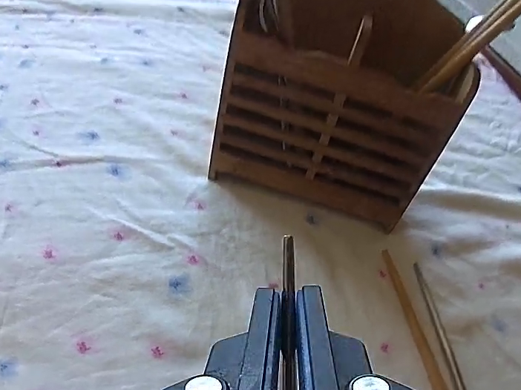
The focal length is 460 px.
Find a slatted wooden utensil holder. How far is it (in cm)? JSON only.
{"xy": [318, 117], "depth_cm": 27.9}
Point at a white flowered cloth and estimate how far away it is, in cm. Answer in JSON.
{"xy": [21, 245], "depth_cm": 24.0}
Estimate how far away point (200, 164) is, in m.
0.332
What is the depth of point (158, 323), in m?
0.234
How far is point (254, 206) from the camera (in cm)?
31.5
